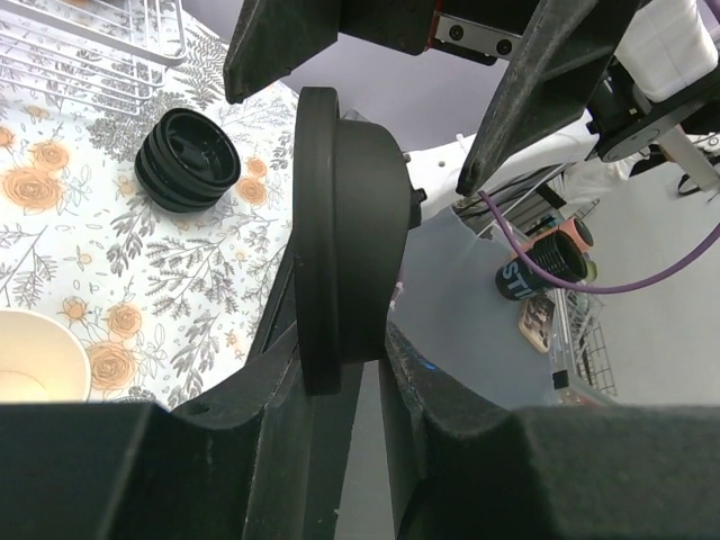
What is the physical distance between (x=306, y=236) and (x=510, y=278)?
0.704 m

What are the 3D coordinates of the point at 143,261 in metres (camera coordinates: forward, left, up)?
(0.412, 0.195, 0.012)

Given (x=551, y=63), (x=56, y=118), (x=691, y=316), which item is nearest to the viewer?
(x=551, y=63)

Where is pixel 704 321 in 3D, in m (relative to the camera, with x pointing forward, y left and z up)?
(1.823, -1.479, -0.197)

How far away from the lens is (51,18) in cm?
33.5

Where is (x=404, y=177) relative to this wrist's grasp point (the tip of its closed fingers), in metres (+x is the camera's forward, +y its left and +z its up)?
(-0.043, -0.014, 0.041)

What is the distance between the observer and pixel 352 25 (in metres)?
0.186

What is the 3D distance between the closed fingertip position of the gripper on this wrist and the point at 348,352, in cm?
4.0

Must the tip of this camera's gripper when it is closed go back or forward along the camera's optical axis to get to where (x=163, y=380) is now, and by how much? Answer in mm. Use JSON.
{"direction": "forward", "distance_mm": 226}

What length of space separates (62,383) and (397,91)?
24.10 inches

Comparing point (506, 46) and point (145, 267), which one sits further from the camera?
point (145, 267)

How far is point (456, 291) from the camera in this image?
69.4 cm

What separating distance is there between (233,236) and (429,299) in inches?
11.85

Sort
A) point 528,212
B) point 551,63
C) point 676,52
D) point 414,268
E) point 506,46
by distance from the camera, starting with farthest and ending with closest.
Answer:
1. point 528,212
2. point 414,268
3. point 676,52
4. point 506,46
5. point 551,63

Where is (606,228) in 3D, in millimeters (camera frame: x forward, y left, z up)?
(2596, -1517, 268)

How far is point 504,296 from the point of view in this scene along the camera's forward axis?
30.27 inches

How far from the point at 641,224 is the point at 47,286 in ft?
9.080

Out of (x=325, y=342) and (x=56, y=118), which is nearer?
(x=325, y=342)

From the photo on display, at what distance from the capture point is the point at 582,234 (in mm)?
753

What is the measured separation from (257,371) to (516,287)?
70.7 centimetres

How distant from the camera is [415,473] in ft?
0.206

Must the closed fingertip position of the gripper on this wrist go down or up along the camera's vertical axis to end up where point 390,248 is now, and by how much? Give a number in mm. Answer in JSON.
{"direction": "up", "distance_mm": 24}

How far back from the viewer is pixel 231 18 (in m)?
0.644

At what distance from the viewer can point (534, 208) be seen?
3.602 feet

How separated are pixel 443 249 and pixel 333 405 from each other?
360mm

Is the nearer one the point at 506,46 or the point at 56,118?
the point at 506,46

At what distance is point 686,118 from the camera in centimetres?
46.2
